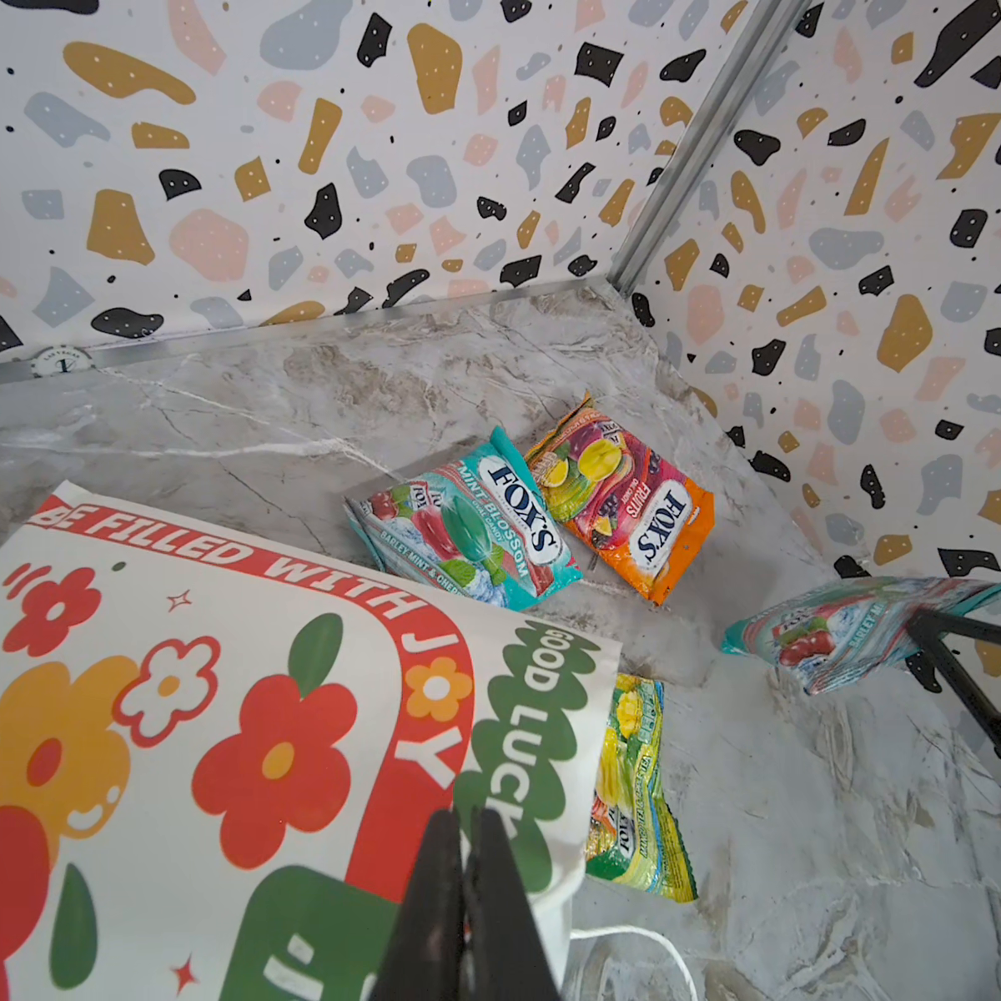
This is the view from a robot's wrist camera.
If this photo were printed on thin paper and held up to a light, would the teal packet located at (458,530) look to the right or left of the green-yellow packet located at (636,852) when seen from the back? -> right
If a sheet were pulled sideways across the picture so it covered the teal packet located at (458,530) before the green-yellow packet located at (636,852), which side would it come from, right or left? -> left
